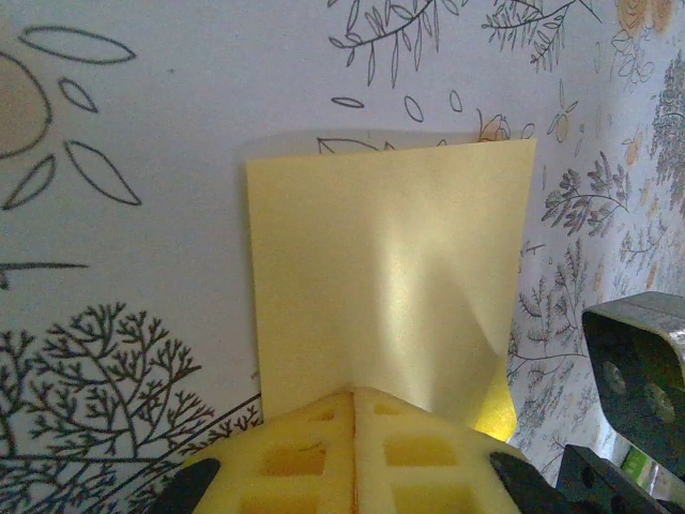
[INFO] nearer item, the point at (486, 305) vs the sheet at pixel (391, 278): the sheet at pixel (391, 278)
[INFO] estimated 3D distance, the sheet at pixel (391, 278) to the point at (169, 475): 56 mm
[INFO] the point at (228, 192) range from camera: 64 mm
